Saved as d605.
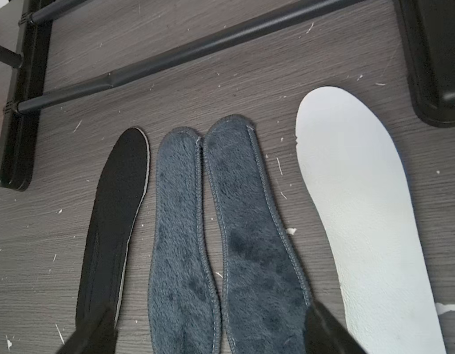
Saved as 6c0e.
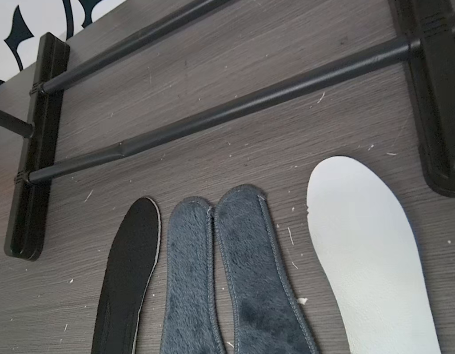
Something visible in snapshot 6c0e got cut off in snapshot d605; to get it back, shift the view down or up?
up
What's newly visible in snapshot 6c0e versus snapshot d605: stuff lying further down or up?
up
